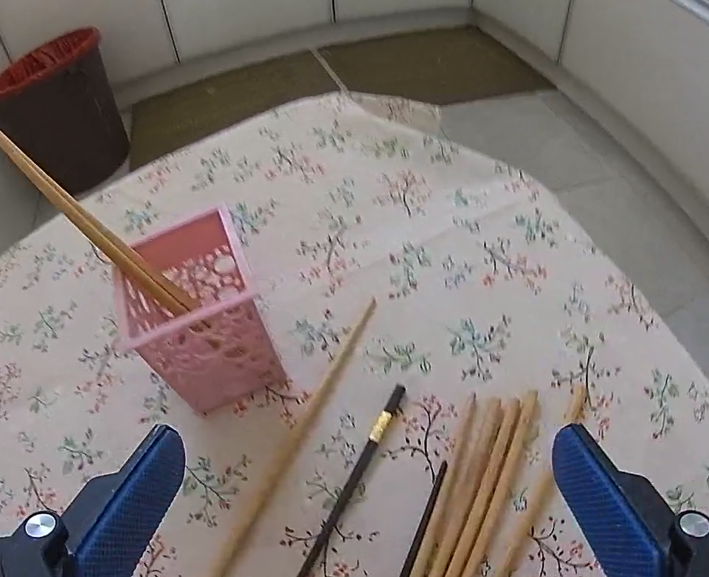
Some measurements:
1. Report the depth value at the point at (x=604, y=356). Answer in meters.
Roughly 0.289 meters.
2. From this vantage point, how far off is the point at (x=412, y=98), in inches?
Roughly 36.7 inches.
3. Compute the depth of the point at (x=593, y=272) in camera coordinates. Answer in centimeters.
Approximately 33.0 centimeters.
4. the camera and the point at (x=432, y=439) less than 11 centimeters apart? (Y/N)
N
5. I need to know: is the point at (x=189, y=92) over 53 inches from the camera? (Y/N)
N
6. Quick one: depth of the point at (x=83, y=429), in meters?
It's roughly 0.281 meters from the lens.
